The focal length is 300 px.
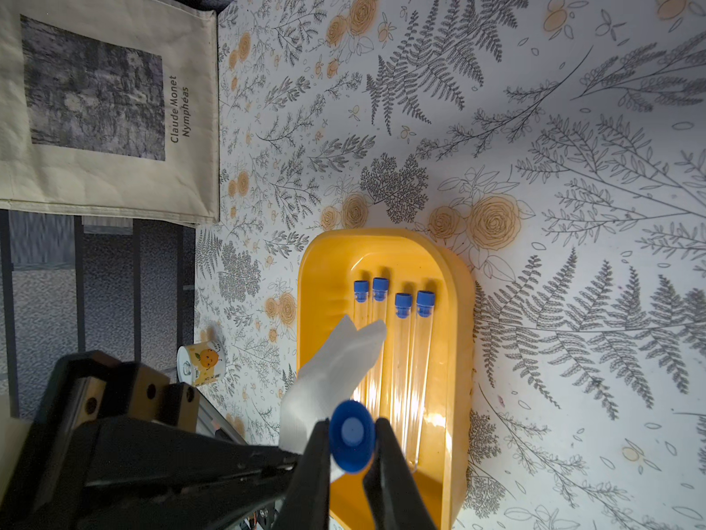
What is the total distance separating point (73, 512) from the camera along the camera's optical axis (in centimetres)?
9.1

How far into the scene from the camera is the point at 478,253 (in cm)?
24.2

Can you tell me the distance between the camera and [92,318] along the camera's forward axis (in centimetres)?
58.8

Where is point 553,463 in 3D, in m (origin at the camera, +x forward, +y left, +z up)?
(0.211, -0.141, -0.131)

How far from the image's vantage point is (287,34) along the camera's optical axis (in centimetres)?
40.4

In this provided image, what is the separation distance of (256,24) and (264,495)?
1.839 ft

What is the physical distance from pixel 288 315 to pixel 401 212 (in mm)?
220

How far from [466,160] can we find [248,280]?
0.378 m

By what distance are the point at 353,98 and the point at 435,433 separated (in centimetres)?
32.6

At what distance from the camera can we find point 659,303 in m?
0.175

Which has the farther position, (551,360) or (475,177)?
(475,177)

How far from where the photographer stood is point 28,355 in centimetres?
52.9

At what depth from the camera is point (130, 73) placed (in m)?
0.478

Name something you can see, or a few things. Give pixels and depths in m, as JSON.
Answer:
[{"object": "tote bag", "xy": [94, 115], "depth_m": 0.456}]

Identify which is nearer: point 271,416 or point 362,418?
point 362,418

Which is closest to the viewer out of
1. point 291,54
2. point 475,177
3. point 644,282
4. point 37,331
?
point 644,282

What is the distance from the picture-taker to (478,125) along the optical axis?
239 mm

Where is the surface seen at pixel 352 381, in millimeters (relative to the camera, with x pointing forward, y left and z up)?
(119, 0, -44)
